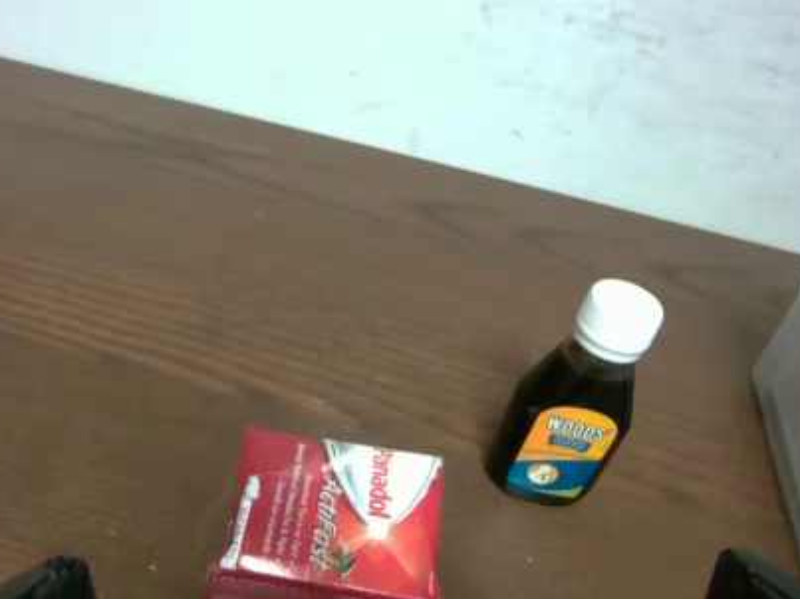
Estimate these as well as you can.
Which is more likely to get stuck when fed through a small hole, the white cap at (622, 310) or the red box at (326, 566)?
[A] the white cap [B] the red box
Answer: B
Would a sleeve tailored to the red box at (326, 566) be too loose on the white cap at (622, 310)?
[A] yes [B] no
Answer: A
